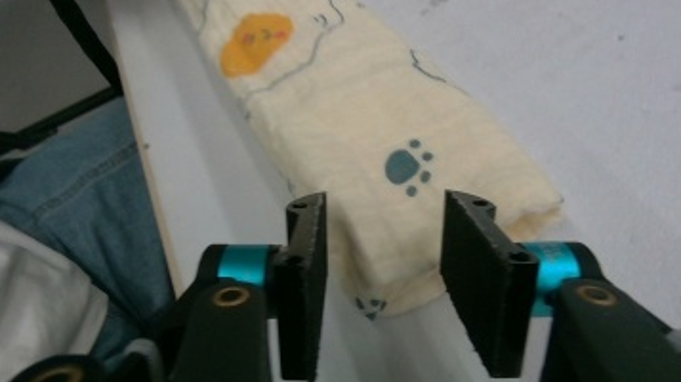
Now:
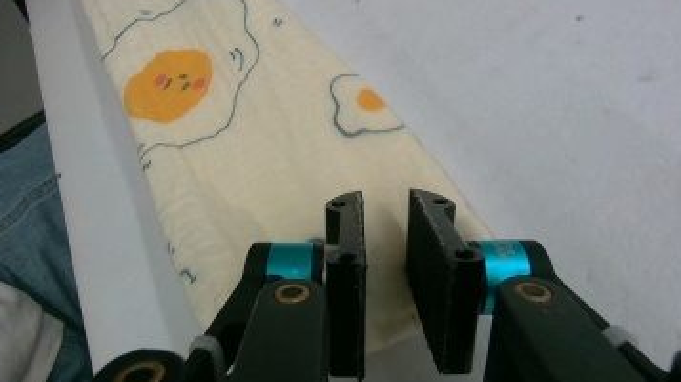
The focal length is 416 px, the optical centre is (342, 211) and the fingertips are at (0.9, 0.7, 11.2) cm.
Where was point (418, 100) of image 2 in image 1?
[480, 96]
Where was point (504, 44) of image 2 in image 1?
[556, 55]
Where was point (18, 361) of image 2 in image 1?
[71, 324]
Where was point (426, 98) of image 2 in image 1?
[487, 94]
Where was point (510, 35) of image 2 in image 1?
[561, 48]
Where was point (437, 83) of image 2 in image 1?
[497, 83]
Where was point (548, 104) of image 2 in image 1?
[595, 104]
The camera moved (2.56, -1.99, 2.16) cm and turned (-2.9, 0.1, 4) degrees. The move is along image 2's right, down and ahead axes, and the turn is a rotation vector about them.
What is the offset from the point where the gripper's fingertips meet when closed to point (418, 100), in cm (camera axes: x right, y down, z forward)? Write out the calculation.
In image 1: (480, 96)
Lens distortion: small
With the camera's turn undone = (480, 96) rotated by (2.9, -0.1, -4) degrees = (472, 64)
Shift in x = 472 - 418 = 54 px
Pixels from centre = 472 - 342 = 130 px
Depth = (focal length * move right - pixels from centre * move ahead) / shift = (416 * 2.56 - 130 * 2.16) / 54 = (1064.96 - 280.8) / 54 = 784.16 / 54 = 14.5 cm
Right of the camera = (x - centre x) * depth / focal length = (418 - 342) * 14.5 / 416 = 2.6 cm
Down from the camera = (y - centre y) * depth / focal length = (100 - 211) * 14.5 / 416 = -3.9 cm
From the fingertips = (right, down, depth) - fingertips = (2.6, -3.9, 14.5) - (0.9, 0.7, 11.2) = (1.7, -4.6, 3.3) cm
Is that point where the fingertips would close? no
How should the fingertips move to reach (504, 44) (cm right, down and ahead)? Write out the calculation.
In image 1: (556, 55)
Lens distortion: small
With the camera's turn undone = (556, 55) rotated by (2.9, -0.1, -4) degrees = (547, 16)
Shift in x = 547 - 504 = 43 px
Pixels from centre = 547 - 342 = 205 px
Depth = (focal length * move right - pixels from centre * move ahead) / shift = (416 * 2.56 - 205 * 2.16) / 43 = (1064.96 - 442.8) / 43 = 622.16 / 43 = 14.5 cm
Right of the camera = (x - centre x) * depth / focal length = (504 - 342) * 14.5 / 416 = 5.6 cm
Down from the camera = (y - centre y) * depth / focal length = (44 - 211) * 14.5 / 416 = -5.8 cm
From the fingertips = (right, down, depth) - fingertips = (5.6, -5.8, 14.5) - (0.9, 0.7, 11.2) = (4.7, -6.5, 3.3) cm
Is that point where the fingertips would close? no
